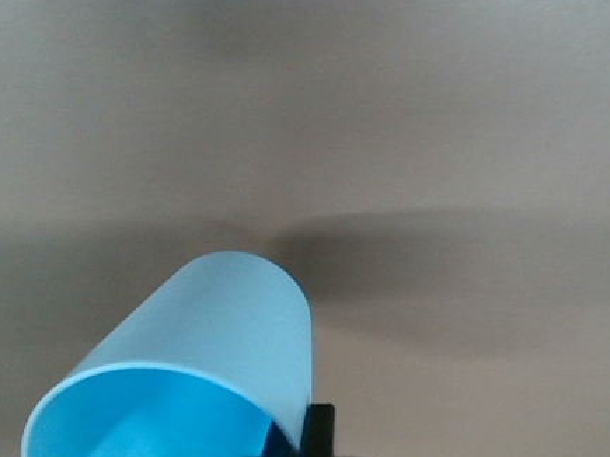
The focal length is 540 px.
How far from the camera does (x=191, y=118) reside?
8.75 inches

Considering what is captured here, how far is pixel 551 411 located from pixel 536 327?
54 mm

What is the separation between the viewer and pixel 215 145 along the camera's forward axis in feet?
0.740

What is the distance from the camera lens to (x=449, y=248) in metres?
0.232

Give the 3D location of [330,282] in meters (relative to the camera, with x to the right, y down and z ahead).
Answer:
(0.012, 0.025, 0.248)

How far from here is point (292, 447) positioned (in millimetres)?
133

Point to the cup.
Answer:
(192, 386)

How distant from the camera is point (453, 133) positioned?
0.688 ft

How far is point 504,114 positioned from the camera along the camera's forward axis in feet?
0.668

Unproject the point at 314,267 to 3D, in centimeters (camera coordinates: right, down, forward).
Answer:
(0.5, 1.7, 24.5)

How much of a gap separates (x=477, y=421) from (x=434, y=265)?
0.317ft

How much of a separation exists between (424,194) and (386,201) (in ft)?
0.052

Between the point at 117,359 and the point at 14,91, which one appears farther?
the point at 14,91

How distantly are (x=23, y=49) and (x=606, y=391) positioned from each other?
0.300 m

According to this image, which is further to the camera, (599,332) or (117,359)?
(599,332)

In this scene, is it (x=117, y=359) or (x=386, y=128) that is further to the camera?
(x=386, y=128)

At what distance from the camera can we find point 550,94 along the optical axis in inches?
7.79

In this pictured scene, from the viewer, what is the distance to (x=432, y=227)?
0.229m
